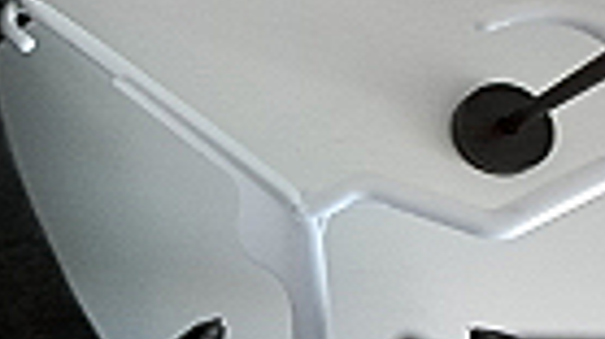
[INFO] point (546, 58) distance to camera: 17 centimetres
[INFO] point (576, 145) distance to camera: 16 centimetres
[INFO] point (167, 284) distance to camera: 15 centimetres
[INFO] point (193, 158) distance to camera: 16 centimetres
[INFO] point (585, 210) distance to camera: 16 centimetres
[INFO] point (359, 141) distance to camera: 16 centimetres
